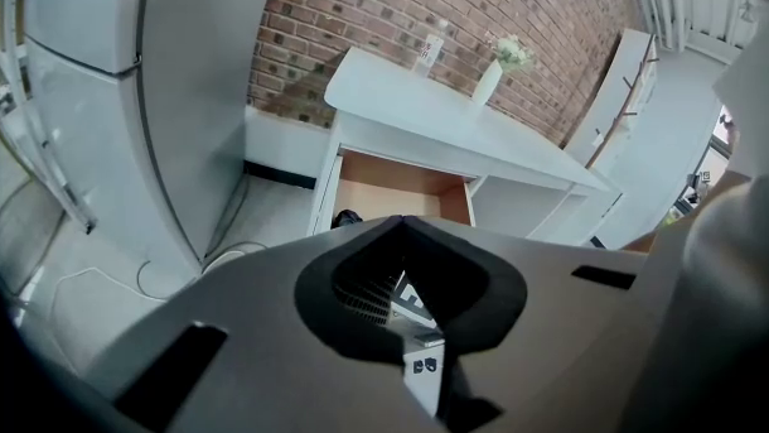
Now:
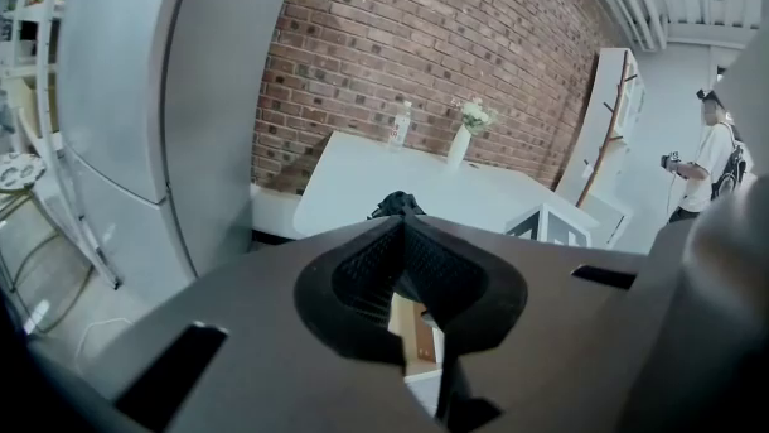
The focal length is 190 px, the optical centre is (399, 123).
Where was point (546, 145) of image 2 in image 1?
[559, 109]
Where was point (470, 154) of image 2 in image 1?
[492, 99]
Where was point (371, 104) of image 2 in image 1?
[398, 20]
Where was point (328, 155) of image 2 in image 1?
[354, 57]
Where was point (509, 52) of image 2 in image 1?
[545, 1]
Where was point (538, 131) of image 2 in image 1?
[556, 92]
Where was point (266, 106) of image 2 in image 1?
[275, 10]
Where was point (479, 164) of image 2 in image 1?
[499, 112]
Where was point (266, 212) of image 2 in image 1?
[262, 140]
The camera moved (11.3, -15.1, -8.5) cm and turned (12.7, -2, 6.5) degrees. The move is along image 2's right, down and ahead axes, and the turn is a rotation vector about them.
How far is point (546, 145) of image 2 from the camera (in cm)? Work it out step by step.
In image 1: (559, 109)
Lens distortion: too large to triangulate
Depth ~ 120.1 cm
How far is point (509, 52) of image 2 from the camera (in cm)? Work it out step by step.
In image 1: (545, 1)
Lens distortion: too large to triangulate
Depth ~ 94.7 cm
